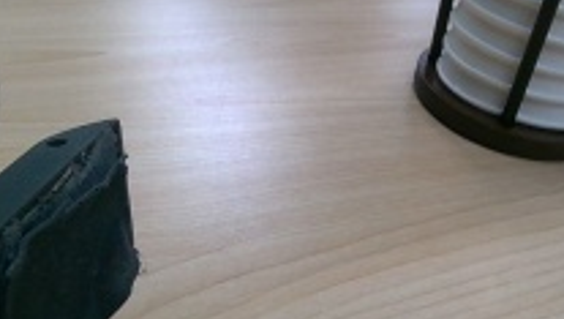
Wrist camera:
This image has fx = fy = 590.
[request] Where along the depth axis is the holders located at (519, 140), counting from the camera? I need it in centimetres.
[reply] The holders located at (519, 140) sits about 26.9 centimetres away.
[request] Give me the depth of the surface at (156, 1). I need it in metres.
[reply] Its depth is about 0.367 metres.
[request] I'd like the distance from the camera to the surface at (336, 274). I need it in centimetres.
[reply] 20.7 centimetres from the camera.
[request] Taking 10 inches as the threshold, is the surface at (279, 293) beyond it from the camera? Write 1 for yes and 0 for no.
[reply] 0
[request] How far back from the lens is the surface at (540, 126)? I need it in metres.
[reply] It's roughly 0.272 metres from the lens.
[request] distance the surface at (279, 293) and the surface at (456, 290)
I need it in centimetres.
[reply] About 6.2 centimetres apart.
